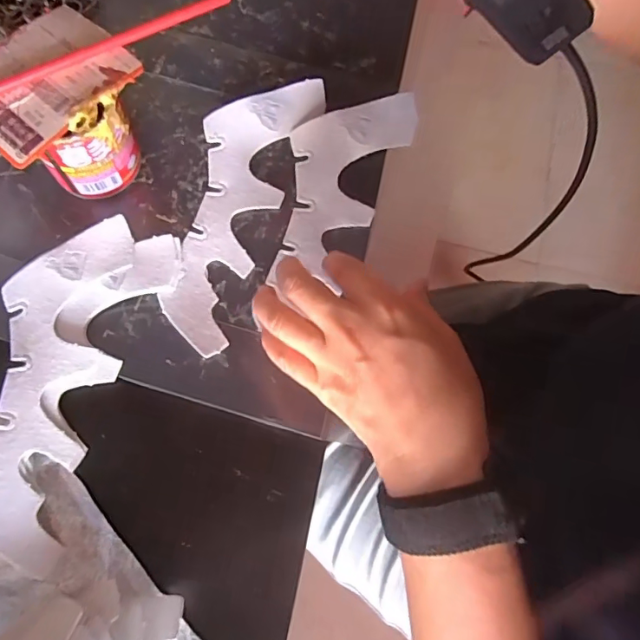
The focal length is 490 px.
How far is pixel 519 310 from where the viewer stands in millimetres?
441

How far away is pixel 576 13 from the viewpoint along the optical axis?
0.23m

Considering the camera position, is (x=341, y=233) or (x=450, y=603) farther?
(x=341, y=233)

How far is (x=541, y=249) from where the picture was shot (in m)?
1.36

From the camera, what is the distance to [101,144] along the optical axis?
0.933 feet

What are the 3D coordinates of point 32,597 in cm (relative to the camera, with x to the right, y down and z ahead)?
(-16.5, 15.8, 26.9)

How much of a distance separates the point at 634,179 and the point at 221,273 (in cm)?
202.9

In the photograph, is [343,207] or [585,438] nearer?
[585,438]

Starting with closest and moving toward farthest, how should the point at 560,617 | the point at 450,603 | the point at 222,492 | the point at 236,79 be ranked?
the point at 450,603
the point at 560,617
the point at 222,492
the point at 236,79

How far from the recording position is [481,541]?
0.21m

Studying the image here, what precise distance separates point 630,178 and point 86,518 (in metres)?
2.14

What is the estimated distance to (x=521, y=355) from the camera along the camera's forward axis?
14.03 inches

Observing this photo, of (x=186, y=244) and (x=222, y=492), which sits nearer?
(x=222, y=492)

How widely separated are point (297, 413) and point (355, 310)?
0.09m

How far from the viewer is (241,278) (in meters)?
0.33

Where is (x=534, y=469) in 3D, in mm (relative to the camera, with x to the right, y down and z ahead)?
(129, 91, 321)

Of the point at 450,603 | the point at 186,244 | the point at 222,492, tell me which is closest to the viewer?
the point at 450,603

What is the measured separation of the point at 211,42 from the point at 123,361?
10.35 inches

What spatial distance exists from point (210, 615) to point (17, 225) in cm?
28.3

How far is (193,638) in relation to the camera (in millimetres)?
272

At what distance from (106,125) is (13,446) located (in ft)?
0.66

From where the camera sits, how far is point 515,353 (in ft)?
1.18

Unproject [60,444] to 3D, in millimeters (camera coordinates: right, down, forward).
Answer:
(-158, 75, 283)
